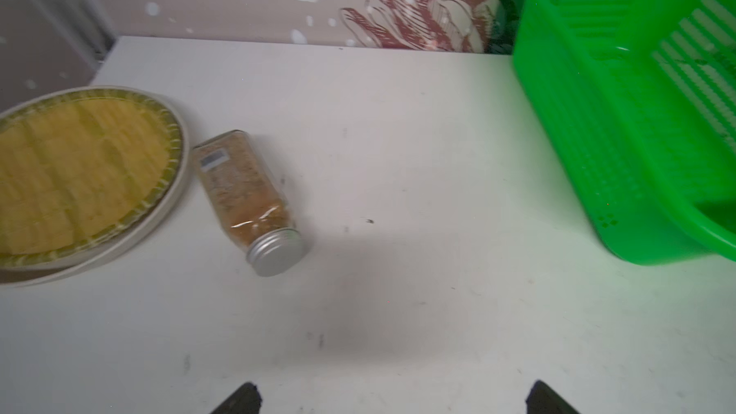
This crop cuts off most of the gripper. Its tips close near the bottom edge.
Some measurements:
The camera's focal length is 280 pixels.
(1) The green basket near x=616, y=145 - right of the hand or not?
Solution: yes
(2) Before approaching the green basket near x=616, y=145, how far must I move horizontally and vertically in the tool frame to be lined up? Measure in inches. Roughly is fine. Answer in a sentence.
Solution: To line the gripper up with the green basket near x=616, y=145 in its own frame, it should move 7in to the right and 2in up.
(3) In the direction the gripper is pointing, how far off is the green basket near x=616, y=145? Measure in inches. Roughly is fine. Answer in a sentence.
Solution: For the fingertips to be even with the green basket near x=616, y=145, the arm must advance 7in.
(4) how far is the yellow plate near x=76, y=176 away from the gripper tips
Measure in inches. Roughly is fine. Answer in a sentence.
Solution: From the fingertips, the distance to the yellow plate near x=76, y=176 comes to 13in.
